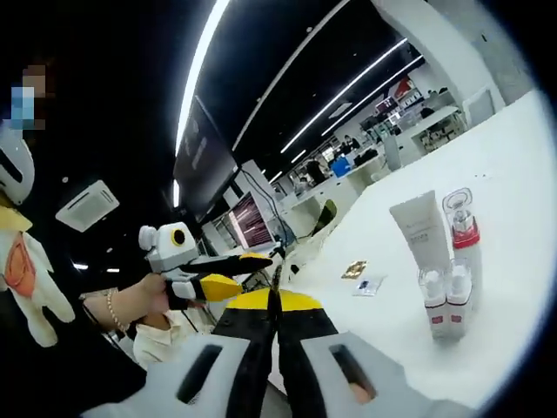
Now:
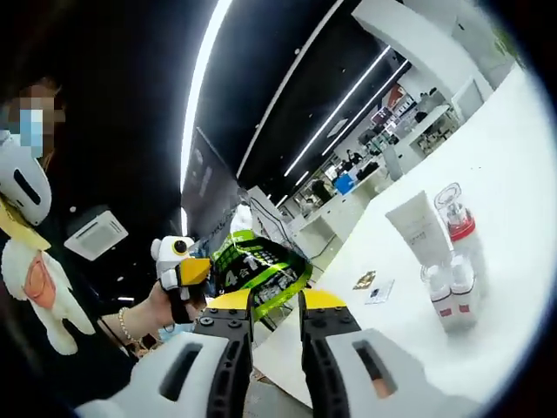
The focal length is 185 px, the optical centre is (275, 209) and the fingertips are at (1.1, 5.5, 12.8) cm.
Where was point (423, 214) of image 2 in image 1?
[429, 215]
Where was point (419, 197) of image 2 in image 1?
[427, 196]
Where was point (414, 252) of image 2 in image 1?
[413, 252]
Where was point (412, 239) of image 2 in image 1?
[413, 238]
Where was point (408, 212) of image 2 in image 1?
[414, 210]
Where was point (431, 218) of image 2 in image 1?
[437, 220]
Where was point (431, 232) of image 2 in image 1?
[434, 236]
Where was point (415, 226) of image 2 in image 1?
[419, 226]
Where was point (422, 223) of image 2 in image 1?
[427, 224]
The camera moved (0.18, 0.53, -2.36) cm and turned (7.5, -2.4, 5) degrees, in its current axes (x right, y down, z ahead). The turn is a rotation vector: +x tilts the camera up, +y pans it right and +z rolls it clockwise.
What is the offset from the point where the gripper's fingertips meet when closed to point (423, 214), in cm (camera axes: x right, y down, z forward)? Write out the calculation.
Same point in image 1: (429, 215)
Lens distortion: too large to triangulate
Depth ≈ 15.9 cm
Right of the camera ≈ 16.7 cm
Down from the camera ≈ 0.5 cm
Offset = (right, down, depth) − fingertips = (16.7, 0.5, 15.9) − (1.1, 5.5, 12.8) = (15.6, -5.0, 3.1) cm
Would closing now pinch that exact spot? no
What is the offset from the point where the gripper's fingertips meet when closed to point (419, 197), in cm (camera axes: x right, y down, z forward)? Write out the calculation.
Same point in image 1: (427, 196)
Lens distortion: too large to triangulate
Depth ≈ 15.8 cm
Right of the camera ≈ 15.8 cm
Down from the camera ≈ -1.4 cm
Offset = (right, down, depth) − fingertips = (15.8, -1.4, 15.8) − (1.1, 5.5, 12.8) = (14.7, -6.9, 3.0) cm
Would closing now pinch that exact spot? no
